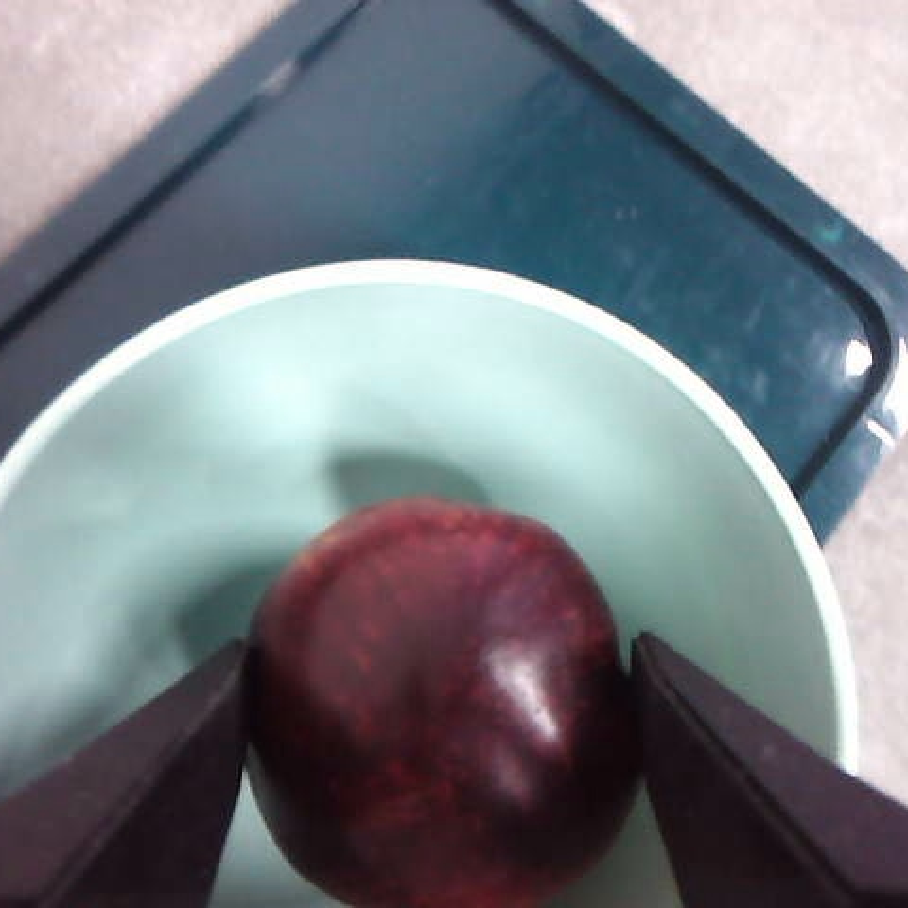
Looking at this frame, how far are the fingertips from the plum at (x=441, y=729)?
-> 2.2 centimeters
